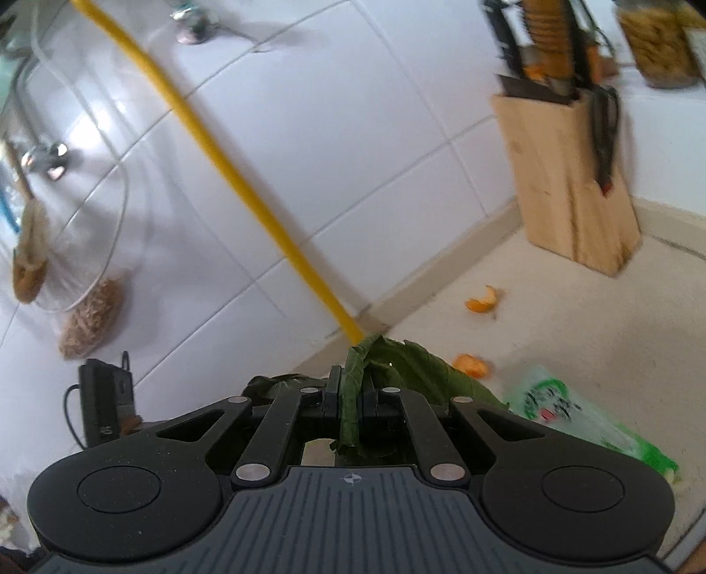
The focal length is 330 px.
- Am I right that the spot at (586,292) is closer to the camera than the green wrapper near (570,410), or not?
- No
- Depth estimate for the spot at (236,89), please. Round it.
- 32 cm
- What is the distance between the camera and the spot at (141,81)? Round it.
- 28 cm
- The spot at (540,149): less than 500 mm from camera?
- Yes
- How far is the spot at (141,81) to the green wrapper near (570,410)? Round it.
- 58 cm
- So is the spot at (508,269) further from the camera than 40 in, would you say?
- No
